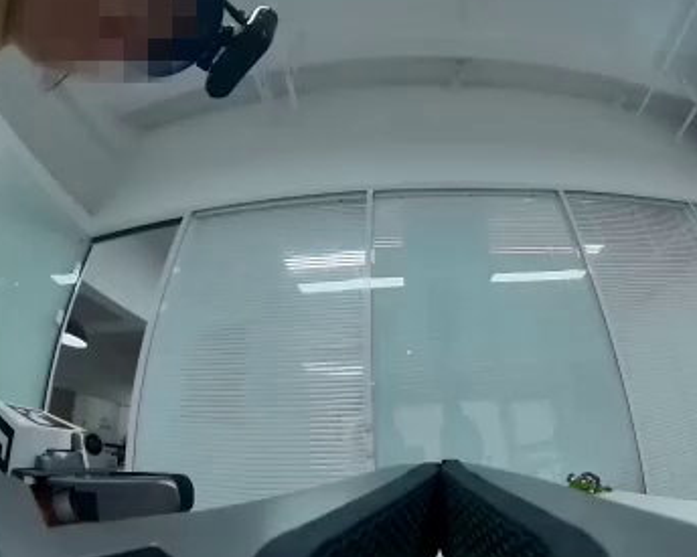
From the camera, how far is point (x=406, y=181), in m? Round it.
approximately 1.61m
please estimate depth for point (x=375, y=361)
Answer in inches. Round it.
approximately 46in
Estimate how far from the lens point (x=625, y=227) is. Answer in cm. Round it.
approximately 124cm
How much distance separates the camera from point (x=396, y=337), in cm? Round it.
approximately 121cm
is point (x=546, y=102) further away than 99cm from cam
yep
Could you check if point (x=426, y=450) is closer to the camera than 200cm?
yep
